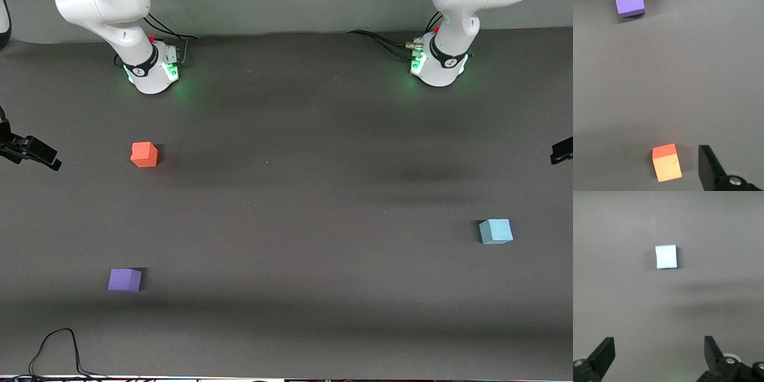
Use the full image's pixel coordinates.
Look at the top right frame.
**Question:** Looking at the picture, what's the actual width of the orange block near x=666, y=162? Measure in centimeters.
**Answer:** 6.5 cm

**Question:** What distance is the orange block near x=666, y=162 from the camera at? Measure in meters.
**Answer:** Depth: 0.542 m.

